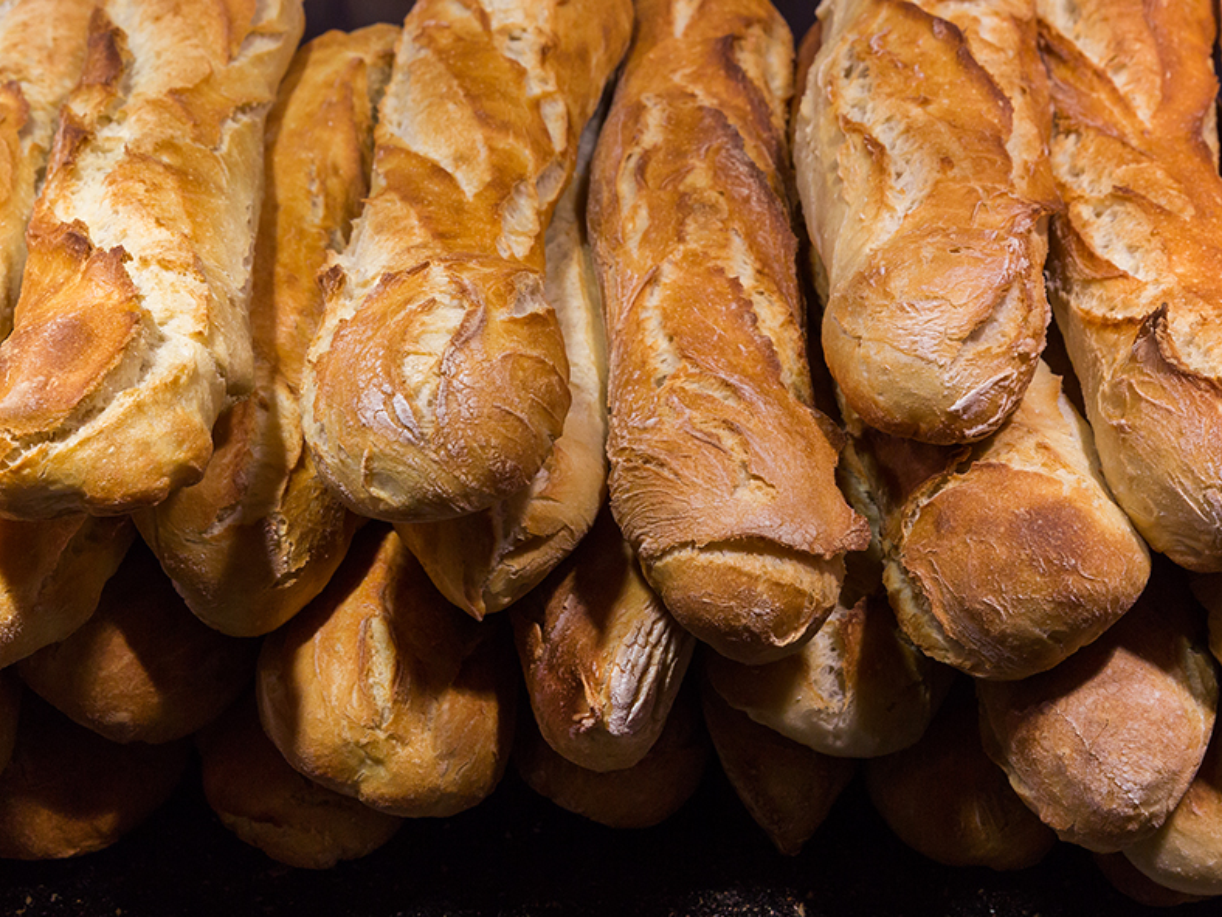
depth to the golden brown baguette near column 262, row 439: 0.396 meters
